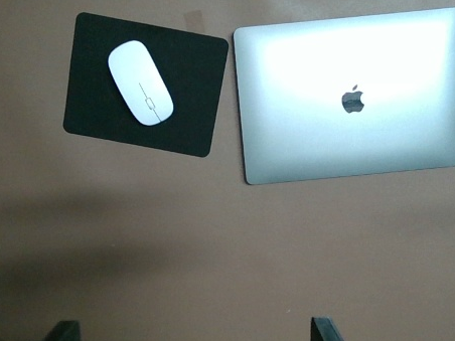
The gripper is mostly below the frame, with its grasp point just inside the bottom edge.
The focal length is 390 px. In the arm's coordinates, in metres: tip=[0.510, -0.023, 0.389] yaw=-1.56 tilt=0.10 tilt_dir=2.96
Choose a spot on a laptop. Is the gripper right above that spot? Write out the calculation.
Laptop: pixel (354, 96)
Where the gripper would land: (220, 171)
Gap right in the picture ≈ 0.183 m
Gap up in the picture ≈ 0.100 m
Picture right, in the arm's axes = (cos(yaw), sin(yaw)) = (cos(-1.56), sin(-1.56)) = (0.011, -1.000)
Picture up, in the arm's axes = (-sin(yaw), cos(yaw)) = (1.000, 0.011)
Move = gap right · picture right + gap up · picture up = 0.183 · (0.011, -1.000) + 0.100 · (1.000, 0.011) = (0.102, -0.182) m
Goal = tip + move = (0.510, -0.023) + (0.102, -0.182) = (0.612, -0.205) m
Distance to move = √(0.102² + (-0.182)²) = 0.209 m
Lined up (within 0.02 m)? 0.209 ≥ 0.02, so no
